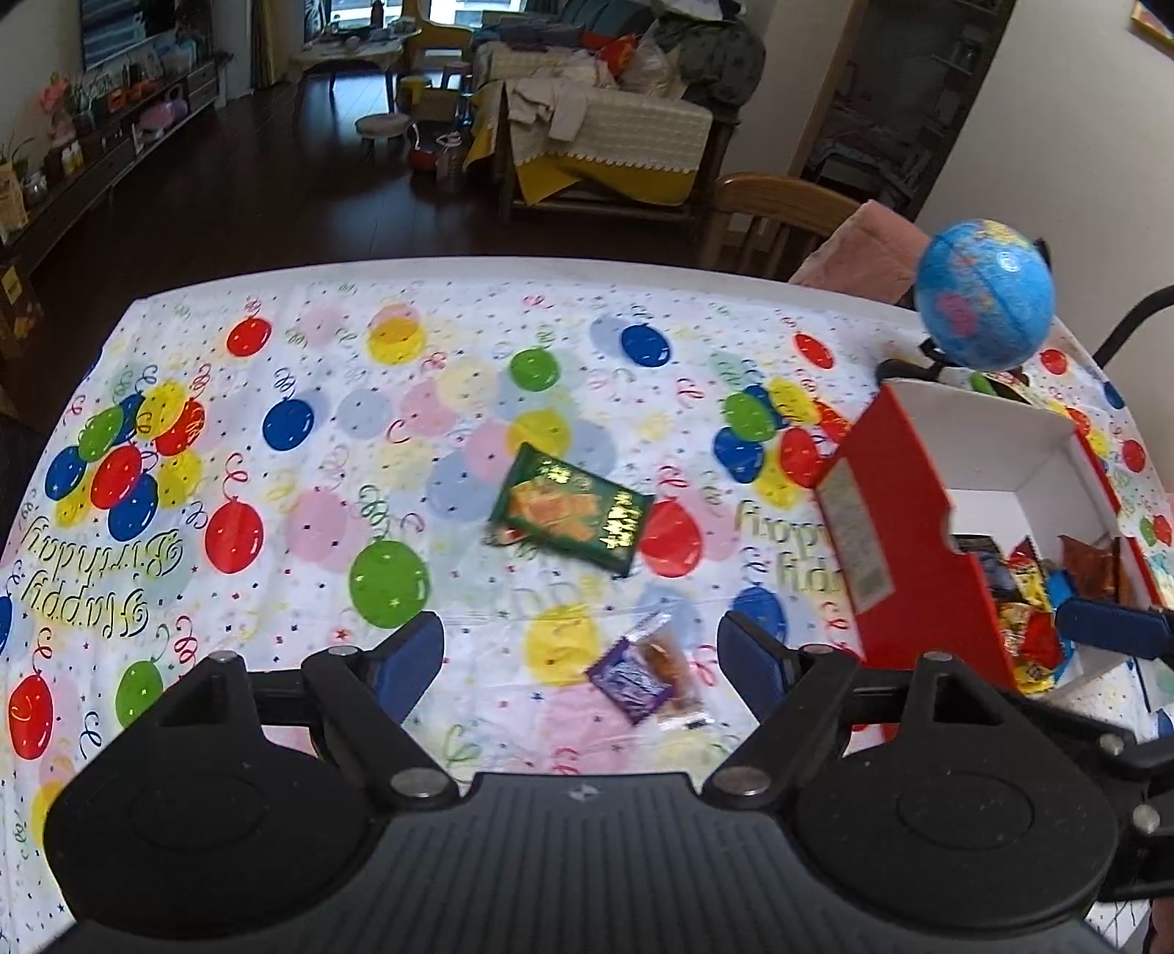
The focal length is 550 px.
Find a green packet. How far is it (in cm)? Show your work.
Position in the image: (572, 511)
Edge pixels: (505, 483), (640, 534)
Size in pixels = √((640 - 505)² + (534 - 483)²) = 144 px
True size ≈ 8.2 cm
Distance = focal length × true size / size in pixels = 550 × 8.2 / 144 = 31.3 cm
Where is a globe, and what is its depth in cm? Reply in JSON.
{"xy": [984, 289], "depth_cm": 32.5}
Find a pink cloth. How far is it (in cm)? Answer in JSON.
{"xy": [870, 256], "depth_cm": 75.5}
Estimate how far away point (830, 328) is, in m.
0.52
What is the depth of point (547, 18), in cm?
292.7
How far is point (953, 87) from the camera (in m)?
1.86
